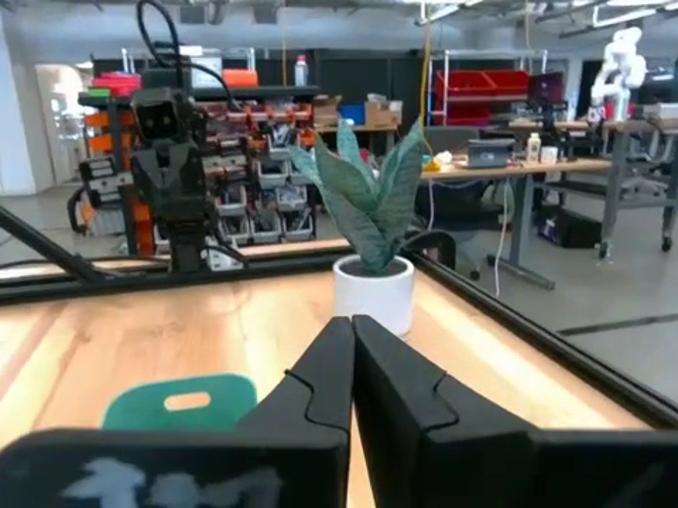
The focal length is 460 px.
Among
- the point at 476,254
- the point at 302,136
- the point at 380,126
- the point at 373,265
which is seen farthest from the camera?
the point at 380,126

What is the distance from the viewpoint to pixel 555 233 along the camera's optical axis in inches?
147.53

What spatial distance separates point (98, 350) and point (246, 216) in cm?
186.8

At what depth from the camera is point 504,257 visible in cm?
333.3

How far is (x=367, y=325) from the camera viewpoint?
9.9 cm

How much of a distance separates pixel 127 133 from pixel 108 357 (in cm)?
223.7

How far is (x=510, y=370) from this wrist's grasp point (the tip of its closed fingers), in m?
0.40

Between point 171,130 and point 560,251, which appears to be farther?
point 560,251

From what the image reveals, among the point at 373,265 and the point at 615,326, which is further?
the point at 615,326

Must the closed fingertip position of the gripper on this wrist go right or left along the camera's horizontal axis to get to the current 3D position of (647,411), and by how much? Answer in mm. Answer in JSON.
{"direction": "right", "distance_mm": 245}

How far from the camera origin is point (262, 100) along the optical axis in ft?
7.39

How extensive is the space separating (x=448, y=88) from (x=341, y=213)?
4536 millimetres

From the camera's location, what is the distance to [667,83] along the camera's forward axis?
14.137ft

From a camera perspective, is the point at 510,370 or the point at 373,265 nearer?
the point at 510,370

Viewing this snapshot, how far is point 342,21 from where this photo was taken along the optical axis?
475.5 cm

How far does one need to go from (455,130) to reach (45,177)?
4340 mm

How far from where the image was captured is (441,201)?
9.683ft

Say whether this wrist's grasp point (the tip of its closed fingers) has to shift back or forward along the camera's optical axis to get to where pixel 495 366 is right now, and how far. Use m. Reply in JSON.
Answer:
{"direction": "forward", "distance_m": 0.356}

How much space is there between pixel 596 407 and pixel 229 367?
1.108 feet

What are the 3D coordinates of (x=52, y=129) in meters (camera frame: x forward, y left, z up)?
(4.722, 3.112, 1.362)

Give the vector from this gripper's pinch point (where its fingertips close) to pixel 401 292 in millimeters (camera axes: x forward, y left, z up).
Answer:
(407, -67, -24)

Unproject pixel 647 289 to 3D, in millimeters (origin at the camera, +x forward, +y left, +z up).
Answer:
(2836, -1821, -214)

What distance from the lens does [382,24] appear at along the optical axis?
4852mm

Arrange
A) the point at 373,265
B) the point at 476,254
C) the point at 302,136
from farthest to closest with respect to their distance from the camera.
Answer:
the point at 476,254, the point at 302,136, the point at 373,265

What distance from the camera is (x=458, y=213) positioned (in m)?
3.03

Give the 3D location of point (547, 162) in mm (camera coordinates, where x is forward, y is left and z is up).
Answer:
(2736, -1197, 527)

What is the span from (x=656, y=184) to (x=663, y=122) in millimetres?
718
